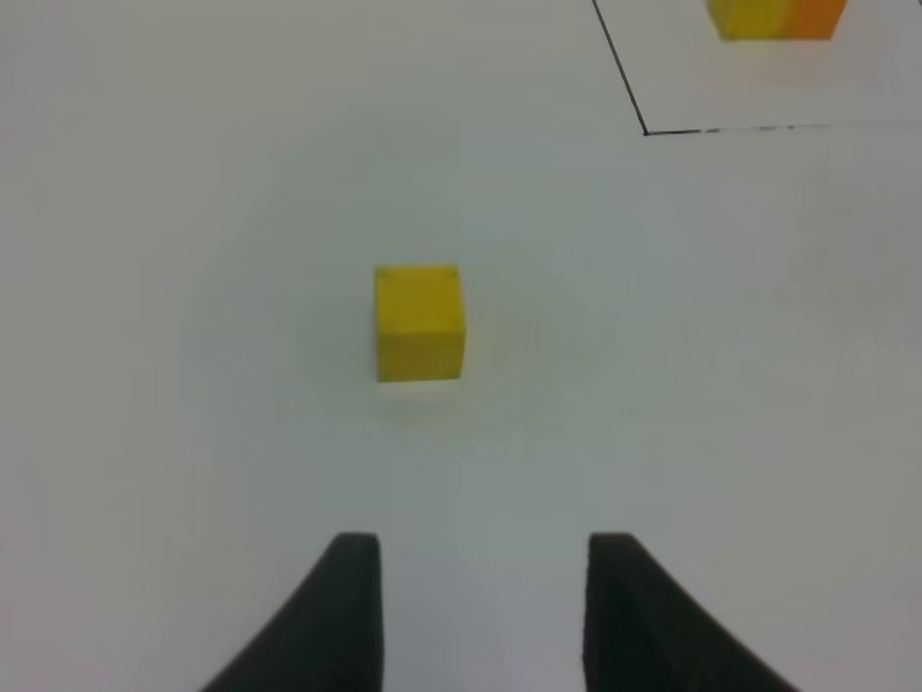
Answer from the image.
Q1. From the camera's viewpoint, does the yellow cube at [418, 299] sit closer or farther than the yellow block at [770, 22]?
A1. Closer

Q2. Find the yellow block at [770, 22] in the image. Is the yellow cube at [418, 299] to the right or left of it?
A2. Left

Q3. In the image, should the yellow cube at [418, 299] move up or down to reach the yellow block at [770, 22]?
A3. Up

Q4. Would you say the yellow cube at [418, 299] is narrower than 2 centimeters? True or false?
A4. False

